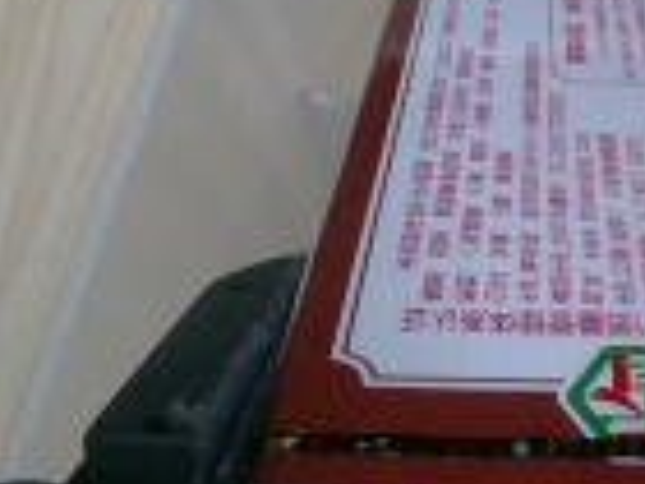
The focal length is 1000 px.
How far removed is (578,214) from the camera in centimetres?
9.2

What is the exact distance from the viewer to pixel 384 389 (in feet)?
0.259

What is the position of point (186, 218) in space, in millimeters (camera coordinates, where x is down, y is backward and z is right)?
(-3, -153, -19)

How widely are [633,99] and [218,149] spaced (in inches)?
2.72

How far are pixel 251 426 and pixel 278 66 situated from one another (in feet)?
0.337

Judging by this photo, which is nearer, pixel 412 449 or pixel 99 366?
pixel 412 449

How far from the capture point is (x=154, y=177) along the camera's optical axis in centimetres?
14.3

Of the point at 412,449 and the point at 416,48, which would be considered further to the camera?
the point at 416,48

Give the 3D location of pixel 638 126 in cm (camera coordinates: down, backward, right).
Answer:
(-1.3, -10.5, 3.4)

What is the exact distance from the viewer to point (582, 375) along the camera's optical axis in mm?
76

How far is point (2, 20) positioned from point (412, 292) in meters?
0.205

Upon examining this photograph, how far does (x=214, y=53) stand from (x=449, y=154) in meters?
0.059

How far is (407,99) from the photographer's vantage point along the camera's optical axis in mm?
118

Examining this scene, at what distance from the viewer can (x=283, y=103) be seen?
17.6cm

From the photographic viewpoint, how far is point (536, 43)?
0.433 ft

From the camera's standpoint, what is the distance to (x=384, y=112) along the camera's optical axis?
115 millimetres

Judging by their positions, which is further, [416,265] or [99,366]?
[99,366]

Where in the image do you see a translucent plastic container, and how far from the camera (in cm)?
(246, 57), 16.1 cm
